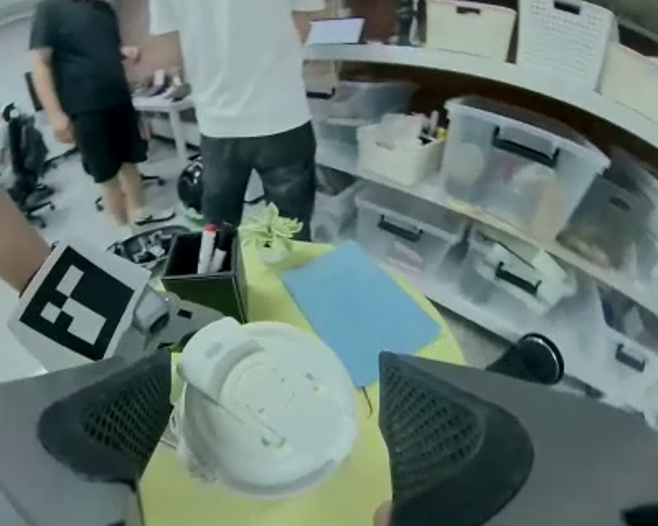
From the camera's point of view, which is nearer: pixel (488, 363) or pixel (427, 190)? pixel (427, 190)
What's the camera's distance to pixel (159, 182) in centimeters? 187.6
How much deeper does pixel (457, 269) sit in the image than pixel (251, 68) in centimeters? 54.5
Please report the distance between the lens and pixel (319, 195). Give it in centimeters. 103.7
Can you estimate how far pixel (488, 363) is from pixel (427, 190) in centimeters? 79.7
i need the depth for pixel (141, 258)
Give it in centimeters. 113.7
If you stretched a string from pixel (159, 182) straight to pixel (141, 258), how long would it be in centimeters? 115.9
